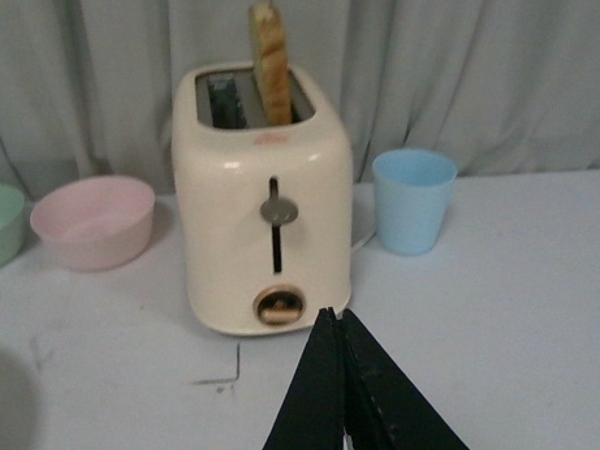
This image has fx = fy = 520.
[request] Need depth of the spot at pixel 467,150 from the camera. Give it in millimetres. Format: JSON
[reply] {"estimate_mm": 622}
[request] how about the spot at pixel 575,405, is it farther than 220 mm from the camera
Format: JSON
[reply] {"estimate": true}
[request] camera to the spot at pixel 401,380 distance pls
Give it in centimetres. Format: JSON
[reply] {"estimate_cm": 7.9}
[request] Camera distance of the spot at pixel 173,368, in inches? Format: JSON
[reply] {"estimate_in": 15.7}
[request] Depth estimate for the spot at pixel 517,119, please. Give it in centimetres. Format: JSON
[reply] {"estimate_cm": 59.9}
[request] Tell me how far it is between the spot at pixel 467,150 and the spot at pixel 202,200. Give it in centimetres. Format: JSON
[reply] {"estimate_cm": 38.7}
